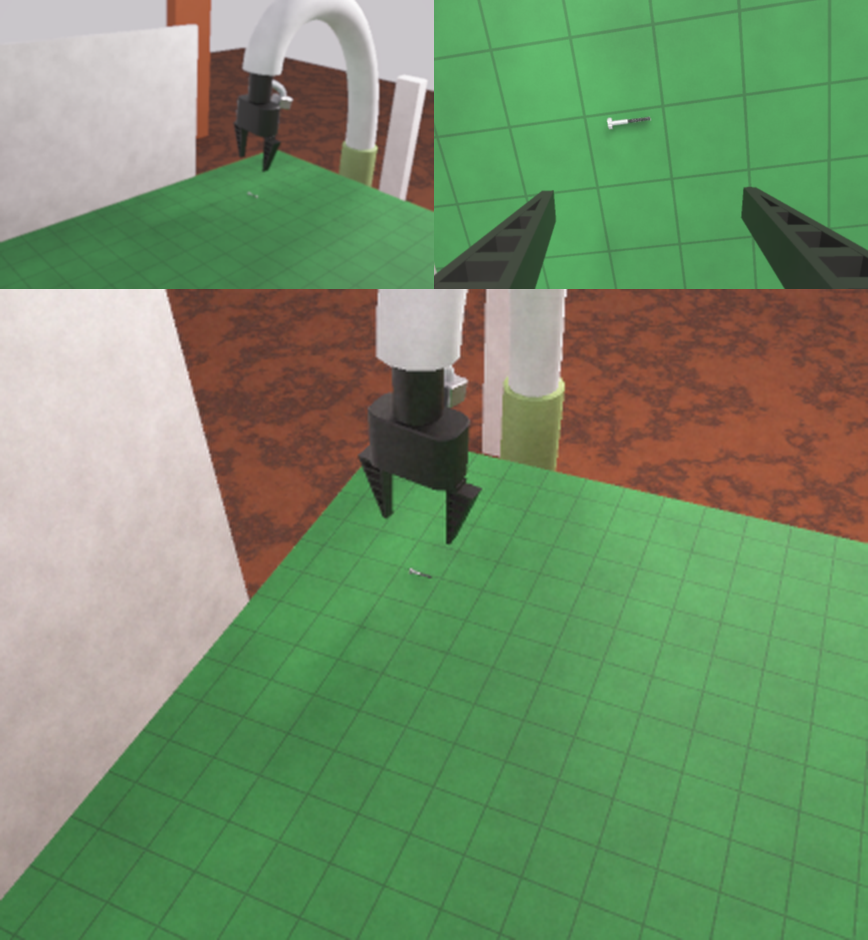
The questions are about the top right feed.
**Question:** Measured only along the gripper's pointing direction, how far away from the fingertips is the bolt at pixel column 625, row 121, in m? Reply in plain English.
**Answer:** Still 0.079 metres.

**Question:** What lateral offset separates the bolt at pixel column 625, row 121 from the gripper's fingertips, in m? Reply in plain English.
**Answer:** Should be 0.008 metres to the left.

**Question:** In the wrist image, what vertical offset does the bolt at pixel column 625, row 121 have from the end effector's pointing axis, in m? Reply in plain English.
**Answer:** It's 0.011 metres up.

